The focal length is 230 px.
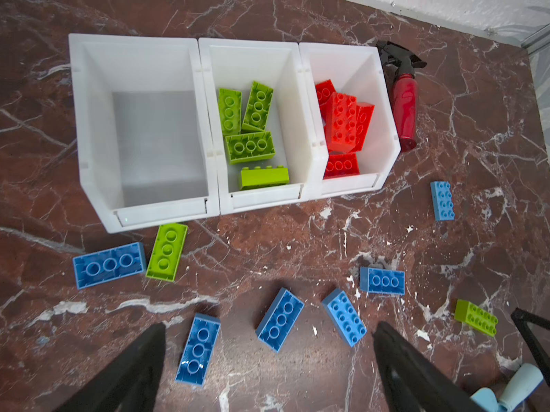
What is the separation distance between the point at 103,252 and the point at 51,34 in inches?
10.51

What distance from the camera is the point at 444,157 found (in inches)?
17.38

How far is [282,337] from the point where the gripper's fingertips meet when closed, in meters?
0.223

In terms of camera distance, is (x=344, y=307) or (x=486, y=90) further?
(x=486, y=90)

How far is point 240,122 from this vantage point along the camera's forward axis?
316 mm

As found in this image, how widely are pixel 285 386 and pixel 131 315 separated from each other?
8.34 inches

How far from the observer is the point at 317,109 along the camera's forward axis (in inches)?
11.04

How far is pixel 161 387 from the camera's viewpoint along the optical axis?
0.266m

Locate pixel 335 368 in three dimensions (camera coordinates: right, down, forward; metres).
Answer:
(0.085, 0.213, 0.327)

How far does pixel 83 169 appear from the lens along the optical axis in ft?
0.673

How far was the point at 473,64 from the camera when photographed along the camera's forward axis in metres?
0.502

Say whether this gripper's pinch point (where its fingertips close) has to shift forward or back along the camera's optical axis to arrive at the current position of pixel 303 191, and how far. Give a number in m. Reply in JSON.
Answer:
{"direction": "forward", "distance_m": 0.207}

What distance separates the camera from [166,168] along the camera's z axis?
296 mm

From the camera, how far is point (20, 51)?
0.884 ft

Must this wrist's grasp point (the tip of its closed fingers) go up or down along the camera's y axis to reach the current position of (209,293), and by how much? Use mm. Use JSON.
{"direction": "down", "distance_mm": 53}

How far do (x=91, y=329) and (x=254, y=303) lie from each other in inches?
7.36

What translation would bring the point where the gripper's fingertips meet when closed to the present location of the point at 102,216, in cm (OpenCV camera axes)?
(-17.2, -4.1, 13.6)

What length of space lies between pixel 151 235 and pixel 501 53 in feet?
2.625

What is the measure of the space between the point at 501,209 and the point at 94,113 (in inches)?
26.61

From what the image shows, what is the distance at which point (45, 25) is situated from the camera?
281 millimetres

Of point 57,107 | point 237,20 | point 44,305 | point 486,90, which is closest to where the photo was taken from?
point 44,305

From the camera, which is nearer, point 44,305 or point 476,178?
point 44,305

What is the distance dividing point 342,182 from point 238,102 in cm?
17.9

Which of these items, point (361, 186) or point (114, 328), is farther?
point (361, 186)

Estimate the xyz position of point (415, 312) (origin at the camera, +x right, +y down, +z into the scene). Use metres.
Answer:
(0.225, 0.160, 0.377)

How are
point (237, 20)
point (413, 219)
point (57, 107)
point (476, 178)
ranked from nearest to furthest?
1. point (57, 107)
2. point (237, 20)
3. point (413, 219)
4. point (476, 178)

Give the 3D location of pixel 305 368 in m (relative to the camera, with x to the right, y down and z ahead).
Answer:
(0.041, 0.206, 0.315)
